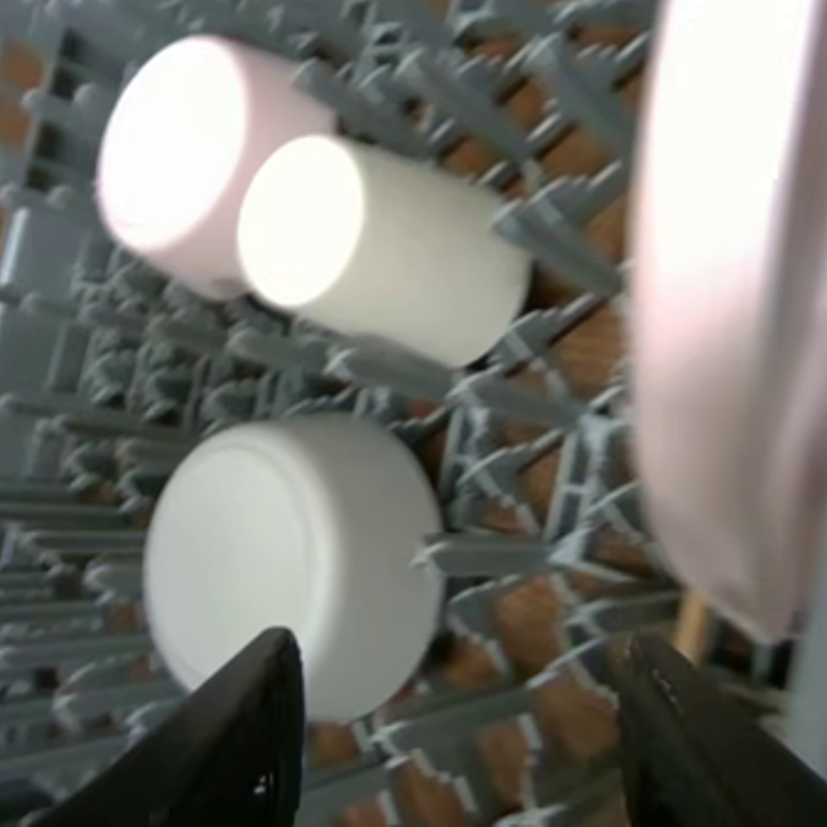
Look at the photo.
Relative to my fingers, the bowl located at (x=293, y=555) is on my left.
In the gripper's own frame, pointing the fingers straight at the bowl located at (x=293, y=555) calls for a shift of 5.4 centimeters left and 8.6 centimeters down.
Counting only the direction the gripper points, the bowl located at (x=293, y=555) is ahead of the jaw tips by 13.8 centimeters.
